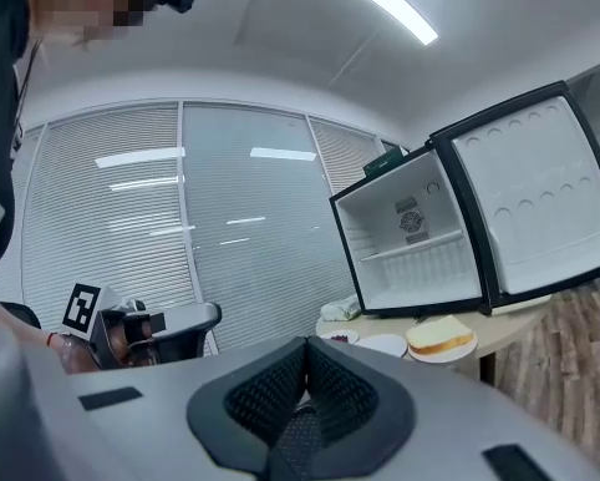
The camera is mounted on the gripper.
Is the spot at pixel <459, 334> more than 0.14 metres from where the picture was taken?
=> yes
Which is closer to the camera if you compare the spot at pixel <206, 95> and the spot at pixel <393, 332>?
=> the spot at pixel <393, 332>
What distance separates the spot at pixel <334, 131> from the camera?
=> 1.857 metres
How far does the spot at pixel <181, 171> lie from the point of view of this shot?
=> 1.044 metres
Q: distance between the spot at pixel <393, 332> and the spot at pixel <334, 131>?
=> 1.999 metres
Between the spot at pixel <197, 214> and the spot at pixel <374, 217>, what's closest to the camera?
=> the spot at pixel <374, 217>
